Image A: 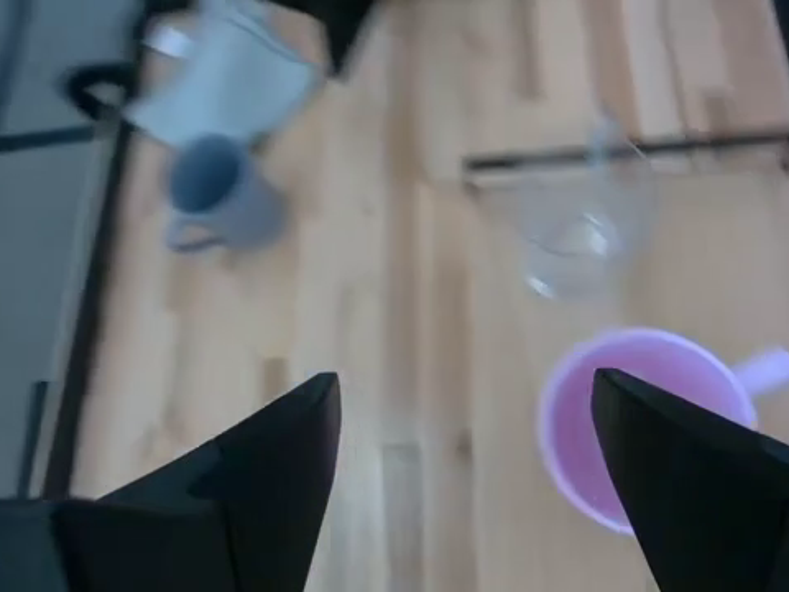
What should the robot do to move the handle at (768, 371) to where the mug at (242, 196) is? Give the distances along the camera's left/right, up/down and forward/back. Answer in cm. Left 44.5 centimetres, up 15.1 centimetres, forward 4.5 centimetres
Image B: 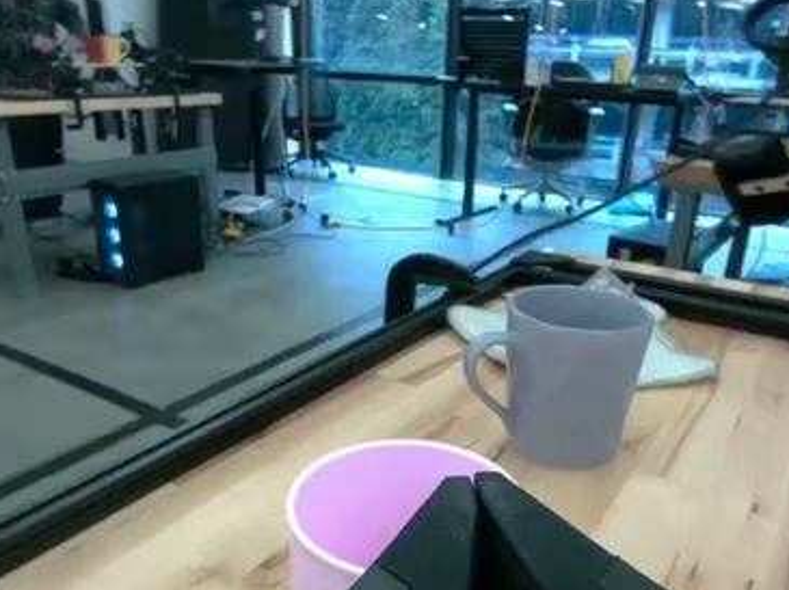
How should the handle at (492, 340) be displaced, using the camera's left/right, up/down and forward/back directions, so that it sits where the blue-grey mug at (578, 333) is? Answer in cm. Right 4.5 centimetres, up 0.2 centimetres, back 3.4 centimetres
